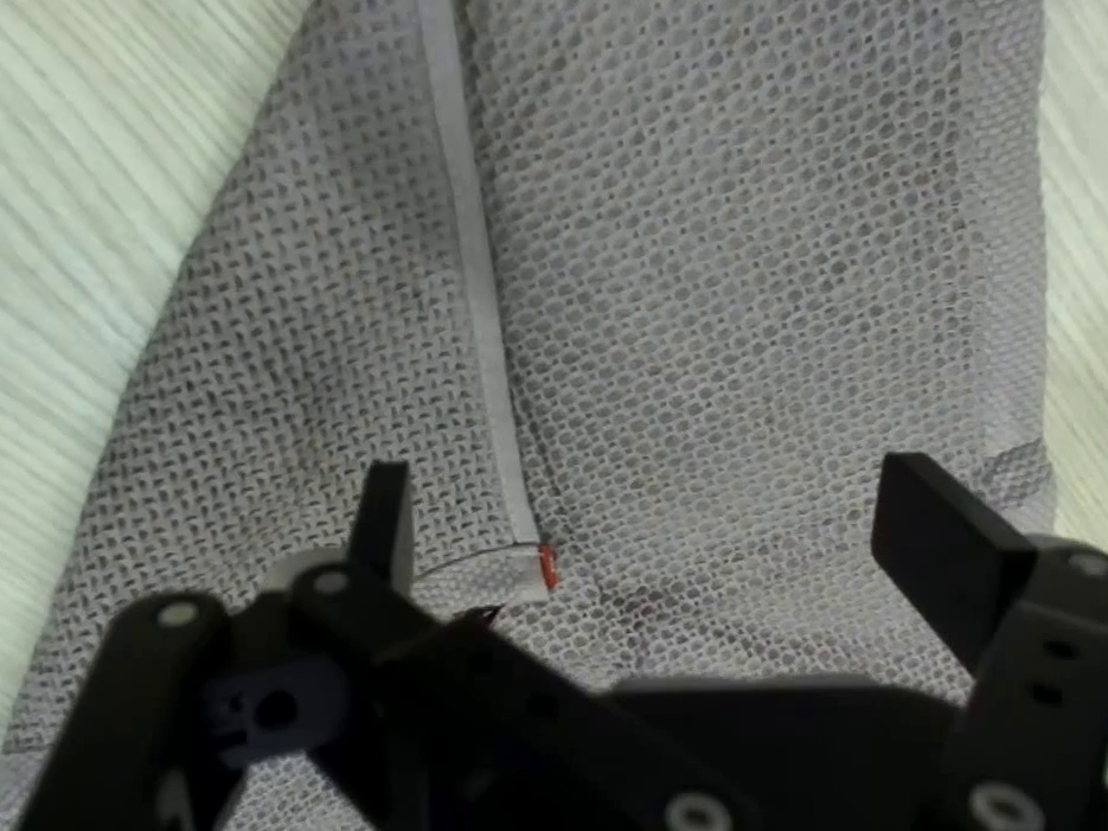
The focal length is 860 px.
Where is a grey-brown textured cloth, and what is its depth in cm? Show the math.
Location: (613, 266)
Opposite edges: (120, 403), (1041, 386)
Span in pixels = √((1041 - 120)² + (403 - 386)²) = 921 px
Real span ≈ 25.8 cm
Distance from the camera = focal length · real span / span in pixels = 860 · 25.8 / 921 = 24.1 cm
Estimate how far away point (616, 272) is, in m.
0.226
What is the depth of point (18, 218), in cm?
20.5
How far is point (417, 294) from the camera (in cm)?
21.6
